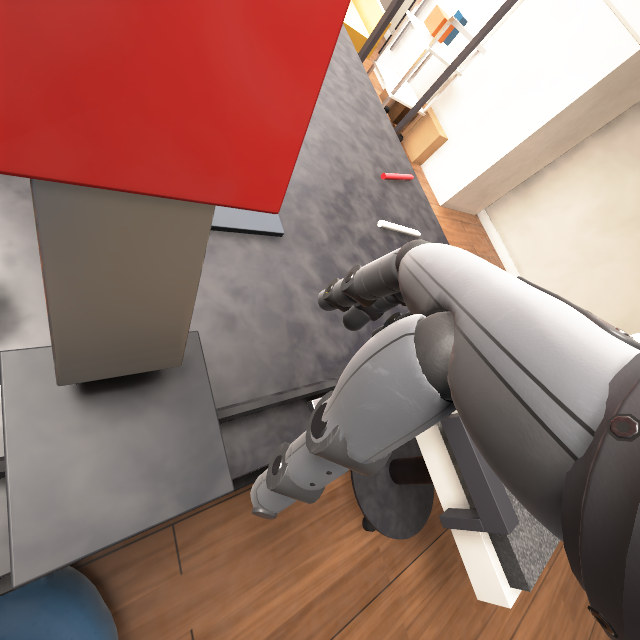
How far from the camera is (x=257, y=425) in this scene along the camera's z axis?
15.42 inches

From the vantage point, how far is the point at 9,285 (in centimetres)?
30.9

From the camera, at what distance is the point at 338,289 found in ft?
0.605

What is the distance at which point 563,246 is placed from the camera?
9.561 ft

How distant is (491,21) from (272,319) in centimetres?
275.1

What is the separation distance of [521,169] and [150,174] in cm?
350.0

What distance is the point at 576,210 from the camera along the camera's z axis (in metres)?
2.822

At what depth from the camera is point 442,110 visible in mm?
2881

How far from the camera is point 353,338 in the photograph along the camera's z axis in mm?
546

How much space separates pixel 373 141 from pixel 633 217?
9.465 feet

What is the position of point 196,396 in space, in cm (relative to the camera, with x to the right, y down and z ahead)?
(-11.1, 6.9, 28.8)

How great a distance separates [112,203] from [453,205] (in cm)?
336.4

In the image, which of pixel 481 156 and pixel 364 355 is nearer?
pixel 364 355

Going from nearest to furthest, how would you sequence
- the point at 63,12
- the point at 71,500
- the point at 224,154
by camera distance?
the point at 63,12 → the point at 224,154 → the point at 71,500

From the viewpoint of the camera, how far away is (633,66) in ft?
6.696

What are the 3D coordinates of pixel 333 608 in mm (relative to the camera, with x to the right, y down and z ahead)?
(45, 968, 1073)

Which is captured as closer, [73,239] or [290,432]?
[73,239]

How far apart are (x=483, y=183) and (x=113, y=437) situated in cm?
331.4

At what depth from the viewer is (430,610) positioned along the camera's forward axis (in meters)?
1.273

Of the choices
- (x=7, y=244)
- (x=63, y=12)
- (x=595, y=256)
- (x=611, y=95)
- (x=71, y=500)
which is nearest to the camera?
(x=63, y=12)

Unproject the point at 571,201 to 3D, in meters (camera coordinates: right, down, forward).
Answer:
(2.235, -1.053, 2.843)

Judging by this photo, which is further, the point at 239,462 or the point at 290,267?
the point at 290,267

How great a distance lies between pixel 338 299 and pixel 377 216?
62.3 cm
